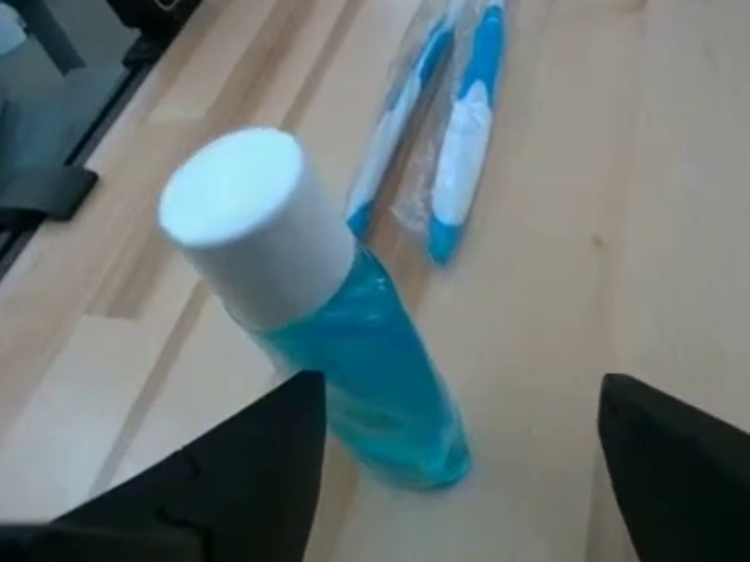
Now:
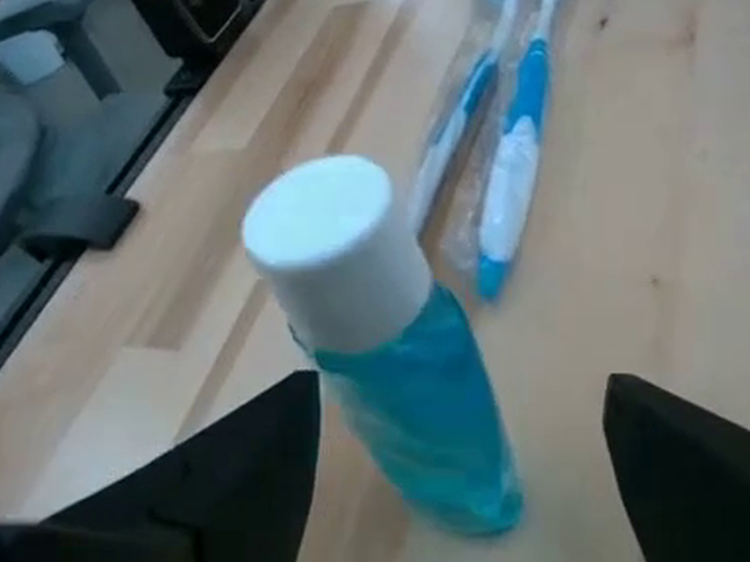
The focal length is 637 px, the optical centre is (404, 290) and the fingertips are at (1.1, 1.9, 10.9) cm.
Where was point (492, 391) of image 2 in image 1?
[425, 352]
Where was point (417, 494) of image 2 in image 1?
[363, 452]
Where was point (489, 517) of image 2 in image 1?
[434, 471]
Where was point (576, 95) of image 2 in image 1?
[529, 60]
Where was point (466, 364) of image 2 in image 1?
[396, 327]
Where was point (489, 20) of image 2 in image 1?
out of view
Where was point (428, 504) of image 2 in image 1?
[375, 461]
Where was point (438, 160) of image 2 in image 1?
[393, 125]
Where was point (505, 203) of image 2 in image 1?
[457, 166]
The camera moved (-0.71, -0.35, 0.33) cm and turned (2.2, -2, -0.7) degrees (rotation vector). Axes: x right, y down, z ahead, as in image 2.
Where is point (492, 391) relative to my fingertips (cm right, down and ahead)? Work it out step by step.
In image 1: (425, 352)
Lens distortion: small
With the camera's turn undone = (425, 352) rotated by (-2.2, 2, 0.7) degrees = (447, 377)
Parallax in x = 447 - 492 = -45 px
Pixels from centre = 447 - 404 = 43 px
Depth = (focal length * move right - pixels from centre * move ahead) / parallax = (637 * (-0.71) - 43 * 0.33) / (-45) = (-452.27 - 14.19) / (-45) = -466.46 / (-45) = 10.4 cm
Right of the camera = (x - centre x) * depth / focal length = (492 - 404) * 10.4 / 637 = 1.4 cm
Down from the camera = (y - centre y) * depth / focal length = (391 - 290) * 10.4 / 637 = 1.6 cm
Offset = (right, down, depth) - fingertips = (1.4, 1.6, 10.4) - (1.1, 1.9, 10.9) = (0.3, -0.3, -0.5) cm
Between the fingers? yes
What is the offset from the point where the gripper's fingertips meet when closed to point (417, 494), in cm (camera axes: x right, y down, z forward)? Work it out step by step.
In image 1: (363, 452)
Lens distortion: small
With the camera's turn undone = (363, 452) rotated by (-2.2, 2, 0.7) degrees = (383, 478)
Parallax in x = 383 - 417 = -34 px
Pixels from centre = 383 - 404 = -21 px
Depth = (focal length * move right - pixels from centre * move ahead) / parallax = (637 * (-0.71) - (-21) * 0.33) / (-34) = (-452.27 - (-6.93)) / (-34) = -445.34 / (-34) = 13.1 cm
Right of the camera = (x - centre x) * depth / focal length = (417 - 404) * 13.1 / 637 = 0.3 cm
Down from the camera = (y - centre y) * depth / focal length = (494 - 290) * 13.1 / 637 = 4.2 cm
Offset = (right, down, depth) - fingertips = (0.3, 4.2, 13.1) - (1.1, 1.9, 10.9) = (-0.8, 2.3, 2.2) cm
Between the fingers? no
